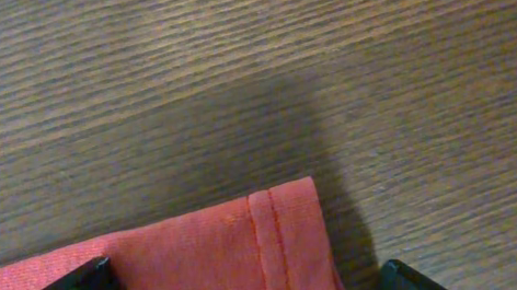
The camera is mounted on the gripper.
What's the distance between the gripper's fingertips and the red fabric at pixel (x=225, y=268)?

Approximately 0.7 centimetres.

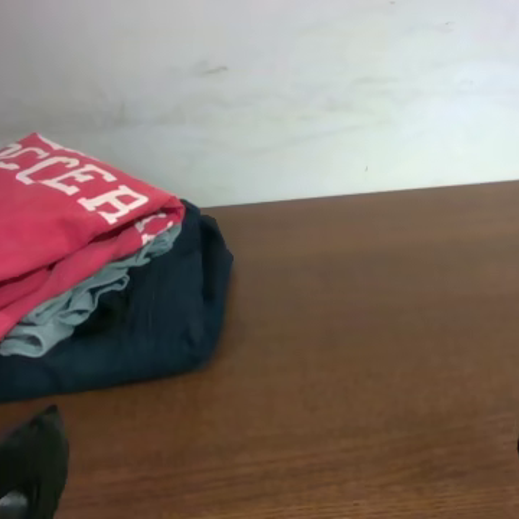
What's the distance between the gripper's fingertips and the light grey-blue garment at pixel (x=46, y=325)?

Approximately 28.0 centimetres.

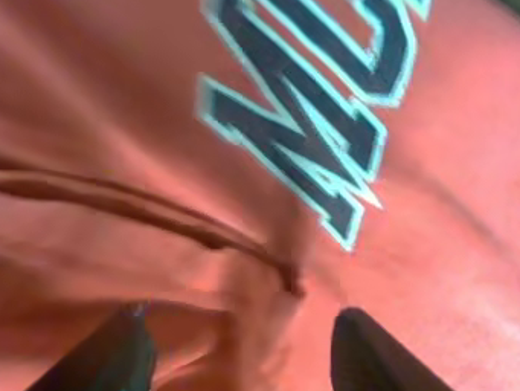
What's the distance between the gripper's fingertips and the T-shirt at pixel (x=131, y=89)?

Approximately 5.5 centimetres.

